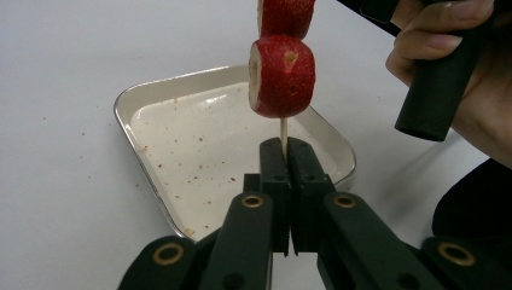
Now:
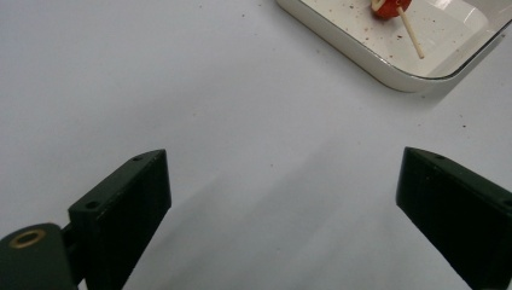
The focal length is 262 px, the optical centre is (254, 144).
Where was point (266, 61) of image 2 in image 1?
[70, 190]
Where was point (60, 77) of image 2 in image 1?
out of view
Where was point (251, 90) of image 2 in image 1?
[26, 226]
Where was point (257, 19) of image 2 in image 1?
[95, 140]
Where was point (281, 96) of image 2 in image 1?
[57, 237]
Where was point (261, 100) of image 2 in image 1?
[27, 241]
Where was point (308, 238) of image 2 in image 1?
out of view
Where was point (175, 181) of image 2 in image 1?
out of view
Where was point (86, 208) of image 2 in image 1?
on the gripper
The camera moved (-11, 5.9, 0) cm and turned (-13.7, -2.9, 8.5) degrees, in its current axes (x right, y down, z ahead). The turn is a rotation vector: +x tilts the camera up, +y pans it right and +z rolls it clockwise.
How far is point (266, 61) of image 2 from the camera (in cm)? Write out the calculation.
Same point in image 1: (70, 190)
Lens distortion: small
With the camera's turn undone = (70, 190) rotated by (13.7, 2.9, -8.5) degrees = (97, 151)
Shift in x = 97 - 266 = -169 px
Pixels from centre = 97 - 254 = -157 px
Depth = (focal length · move right - pixels from centre · move ahead) / shift = (262 · (-11) - (-157) · 0) / (-169) = (-2882 - 0) / (-169) = -2882 / (-169) = 17.1 cm
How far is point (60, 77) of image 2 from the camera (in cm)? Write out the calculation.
Same point in image 1: out of view, so can't triangulate
Depth by eye ≈ 14.9 cm
